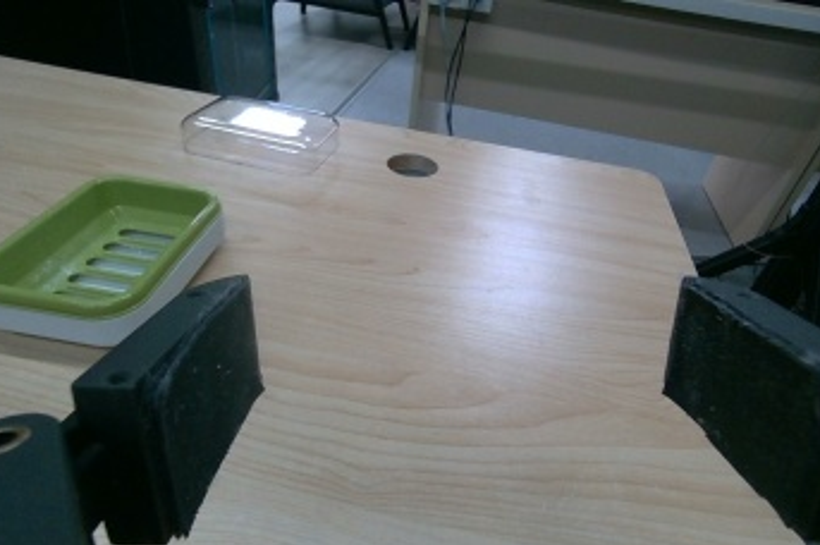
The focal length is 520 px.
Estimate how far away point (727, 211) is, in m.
1.719
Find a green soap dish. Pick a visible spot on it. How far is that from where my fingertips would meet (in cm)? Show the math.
Where the fingertips would meet: at (475, 316), depth: about 11.2 cm
Green soap dish: at (82, 276), depth: about 31.5 cm
Forward = object depth - fingertip depth = 31.5 - 11.2 = 20.3 cm
Right of the fingertips: about -22.4 cm
Down from the fingertips: about -1.3 cm
Total distance = sqrt(forward^2 + right^2 + down^2) = sqrt(20.3^2 + (-22.4)^2 + (-1.3)^2) = 30.3 cm
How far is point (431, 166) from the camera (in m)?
0.500
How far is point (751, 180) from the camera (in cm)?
159.1
